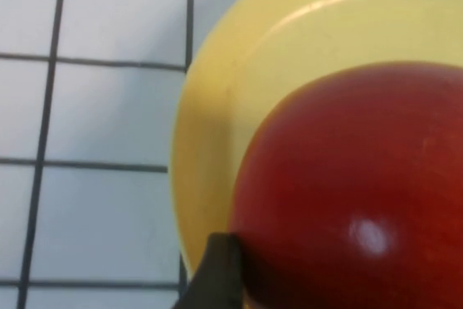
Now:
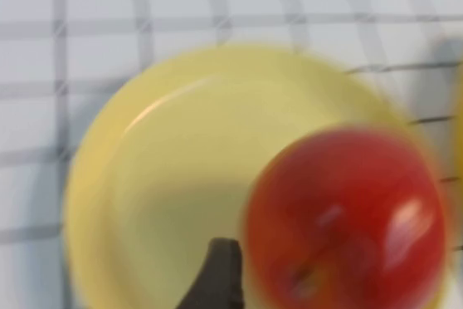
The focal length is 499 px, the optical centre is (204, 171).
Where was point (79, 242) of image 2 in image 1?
[198, 185]
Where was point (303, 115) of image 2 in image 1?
out of view
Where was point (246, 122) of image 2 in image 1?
[452, 48]
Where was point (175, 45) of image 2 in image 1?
out of view
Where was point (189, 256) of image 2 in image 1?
hidden
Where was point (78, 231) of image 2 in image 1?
[198, 169]
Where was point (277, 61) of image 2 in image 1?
out of view
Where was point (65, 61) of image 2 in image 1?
out of view
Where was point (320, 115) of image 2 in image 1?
out of view
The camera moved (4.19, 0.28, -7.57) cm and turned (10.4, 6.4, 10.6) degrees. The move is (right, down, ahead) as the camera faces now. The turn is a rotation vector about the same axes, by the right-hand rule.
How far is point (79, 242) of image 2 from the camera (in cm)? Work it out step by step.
Same point in image 1: (198, 185)
Lens distortion: small
Without the rotation = (198, 185) rotated by (-10.4, -6.4, -10.6) degrees = (153, 283)
Disparity in x = 153 − 79 = 74 px
Pixels from centre = 153 − 204 = -51 px
Depth = (focal length × move right − pixels from centre × move ahead) / disparity = (499 × 4.19 − (-51) × (-7.57)) / 74 = (2090.81 − 386.07) / 74 = 1704.74 / 74 = 23.0 cm
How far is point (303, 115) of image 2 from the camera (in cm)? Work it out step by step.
Same point in image 1: out of view, so can't triangulate
Estimated depth ≈ 28.8 cm
